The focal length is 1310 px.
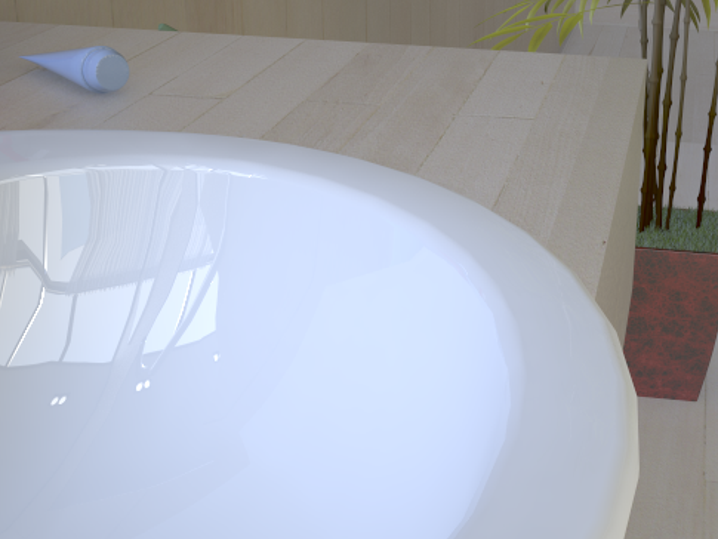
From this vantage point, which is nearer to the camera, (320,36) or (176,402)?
(176,402)

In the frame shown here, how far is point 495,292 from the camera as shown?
497mm

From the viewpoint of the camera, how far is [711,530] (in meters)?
1.72

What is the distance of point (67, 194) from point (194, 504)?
0.17 m

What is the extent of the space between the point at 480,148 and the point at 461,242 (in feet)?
0.57

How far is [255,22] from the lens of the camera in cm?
172

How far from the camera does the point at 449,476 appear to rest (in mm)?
468

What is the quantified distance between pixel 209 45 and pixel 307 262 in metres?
0.37

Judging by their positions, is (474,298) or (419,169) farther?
(419,169)

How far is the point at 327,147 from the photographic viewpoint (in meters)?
0.71

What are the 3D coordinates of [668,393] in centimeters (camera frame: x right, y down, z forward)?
(49, 20, 206)

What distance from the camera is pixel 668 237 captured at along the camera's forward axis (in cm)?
200

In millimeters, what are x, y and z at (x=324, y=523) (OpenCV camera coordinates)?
(-13, 103, 541)

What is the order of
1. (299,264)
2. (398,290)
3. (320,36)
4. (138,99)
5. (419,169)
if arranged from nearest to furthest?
(398,290), (299,264), (419,169), (138,99), (320,36)

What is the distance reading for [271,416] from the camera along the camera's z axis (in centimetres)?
61

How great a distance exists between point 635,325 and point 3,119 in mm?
1408

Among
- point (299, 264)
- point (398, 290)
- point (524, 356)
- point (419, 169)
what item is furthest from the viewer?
point (419, 169)

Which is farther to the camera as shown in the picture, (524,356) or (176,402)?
(176,402)

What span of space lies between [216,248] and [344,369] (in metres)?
0.11

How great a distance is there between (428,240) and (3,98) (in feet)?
1.18

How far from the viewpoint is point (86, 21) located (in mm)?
1258

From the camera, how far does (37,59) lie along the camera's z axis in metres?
0.85

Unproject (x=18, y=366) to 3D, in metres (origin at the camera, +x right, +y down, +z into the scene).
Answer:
(-0.16, 0.05, 0.65)
